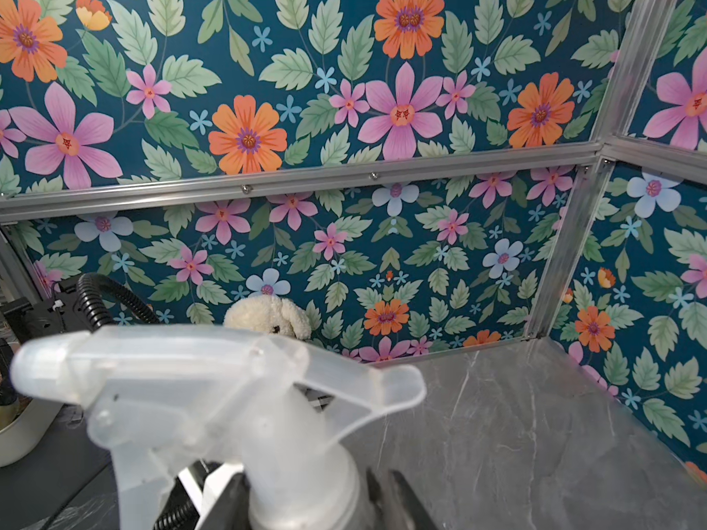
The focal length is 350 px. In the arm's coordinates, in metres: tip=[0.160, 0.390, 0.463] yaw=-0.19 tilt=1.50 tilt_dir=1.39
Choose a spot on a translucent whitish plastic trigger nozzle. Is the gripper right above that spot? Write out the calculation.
Translucent whitish plastic trigger nozzle: at (203, 378)
Where the gripper would land: (309, 492)
Gap right in the image: about -0.023 m
Gap up in the image: about 0.002 m
Image right, in the arm's axes = (cos(yaw), sin(yaw)) = (cos(-0.19), sin(-0.19)) = (0.982, -0.189)
Image up, in the arm's axes = (-sin(yaw), cos(yaw)) = (0.189, 0.982)
Move = gap right * image right + gap up * image up = -0.023 * (0.982, -0.189) + 0.002 * (0.189, 0.982) = (-0.022, 0.006) m
Goal = tip + move = (0.160, 0.390) + (-0.022, 0.006) = (0.138, 0.396) m
Length of the move = sqrt((-0.022)^2 + 0.006^2) = 0.023 m
Lined up (within 0.02 m)? 0.023 >= 0.02, so no
